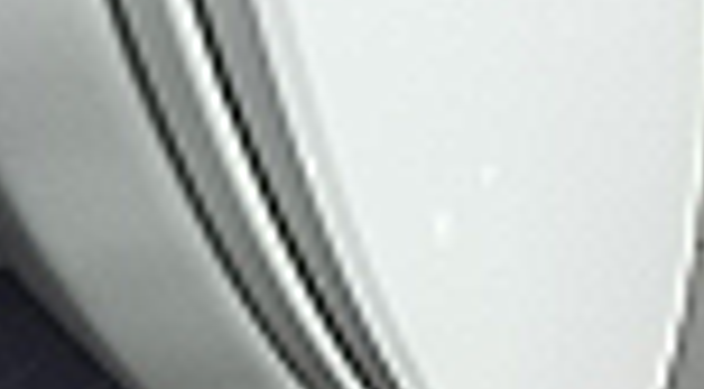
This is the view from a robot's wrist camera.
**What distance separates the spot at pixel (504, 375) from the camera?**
269 millimeters

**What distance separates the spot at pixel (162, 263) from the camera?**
216 millimeters

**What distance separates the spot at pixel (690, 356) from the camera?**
569 millimeters

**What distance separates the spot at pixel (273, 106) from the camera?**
183 millimeters

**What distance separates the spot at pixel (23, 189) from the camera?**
214 millimeters

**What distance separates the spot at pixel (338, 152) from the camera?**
200 millimeters

